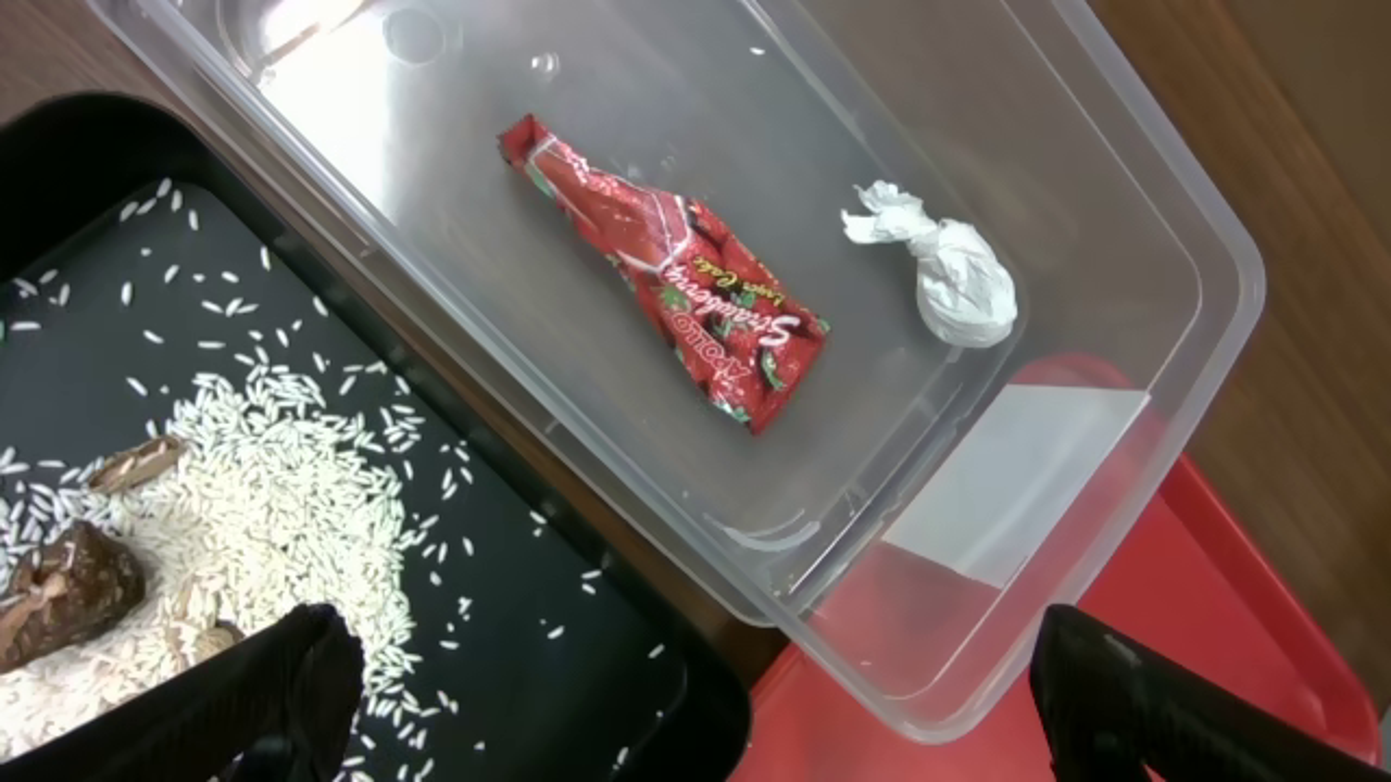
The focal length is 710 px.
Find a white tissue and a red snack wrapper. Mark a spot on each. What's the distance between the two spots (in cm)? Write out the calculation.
White tissue: at (968, 307), depth ≈ 26.9 cm
Red snack wrapper: at (742, 329), depth ≈ 26.0 cm
Gap in the image plane ≈ 8.8 cm
Depth gap = 26.9 - 26.0 = 0.9 cm
Straight-line distance = sqrt(gap in the image plane^2 + depth gap^2) = sqrt(8.8^2 + 0.9^2) = 8.8 cm
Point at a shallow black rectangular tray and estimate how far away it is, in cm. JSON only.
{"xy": [581, 698], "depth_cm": 24.9}
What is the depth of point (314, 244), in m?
0.228
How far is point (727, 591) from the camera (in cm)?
26.1
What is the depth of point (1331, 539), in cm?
37.2
